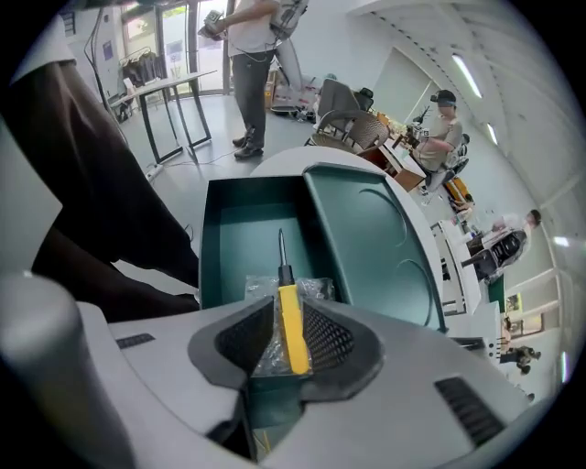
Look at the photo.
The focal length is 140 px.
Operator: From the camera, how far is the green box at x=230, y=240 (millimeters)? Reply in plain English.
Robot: The distance from the camera to the green box at x=230, y=240 is 173 millimeters.
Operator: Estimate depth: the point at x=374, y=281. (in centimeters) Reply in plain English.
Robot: The z-distance from the camera to the point at x=374, y=281 is 11.1 centimeters.
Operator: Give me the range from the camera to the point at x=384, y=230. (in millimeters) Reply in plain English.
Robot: Relative to the camera, the point at x=384, y=230 sits at a depth of 141 millimeters.
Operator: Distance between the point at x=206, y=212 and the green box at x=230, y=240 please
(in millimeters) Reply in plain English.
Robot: The vector from the point at x=206, y=212 to the green box at x=230, y=240 has a length of 54 millimeters.
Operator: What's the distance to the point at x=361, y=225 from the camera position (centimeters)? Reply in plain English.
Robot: The camera is separated from the point at x=361, y=225 by 13.7 centimeters.
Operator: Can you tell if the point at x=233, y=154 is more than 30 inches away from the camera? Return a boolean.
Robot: true
